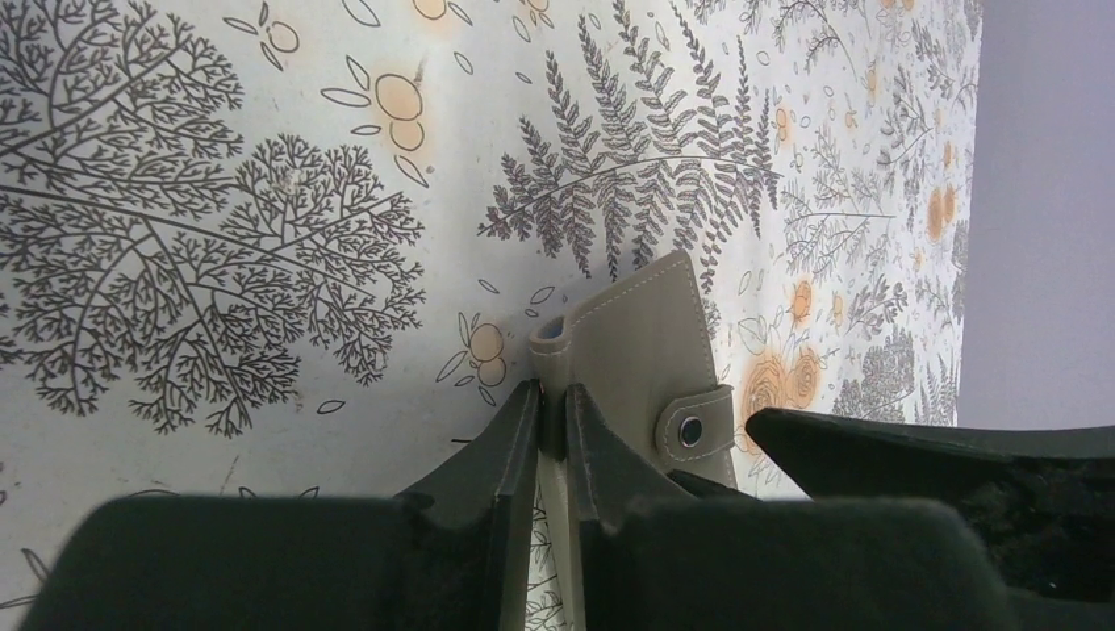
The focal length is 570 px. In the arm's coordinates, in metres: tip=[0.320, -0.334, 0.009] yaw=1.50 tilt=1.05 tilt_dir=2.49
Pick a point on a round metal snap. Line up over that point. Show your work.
Round metal snap: pixel (690, 430)
Where the gripper would land: (534, 388)
Gap right in the image ≈ 0.046 m
Gap up in the image ≈ -0.016 m
Image right, in the arm's axes = (cos(yaw), sin(yaw)) = (cos(1.50), sin(1.50)) = (0.071, 0.997)
Image up, in the arm's axes = (-sin(yaw), cos(yaw)) = (-0.997, 0.071)
Move = gap right × image right + gap up × image up = 0.046 × (0.071, 0.997) + (-0.016) × (-0.997, 0.071) = (0.019, 0.045) m
Target = tip + move = (0.320, -0.334) + (0.019, 0.045) = (0.339, -0.289) m
Distance to move = √(0.019² + 0.045²) = 0.049 m
Lined up already (within 0.02 m)? 0.049 ≥ 0.02, so no
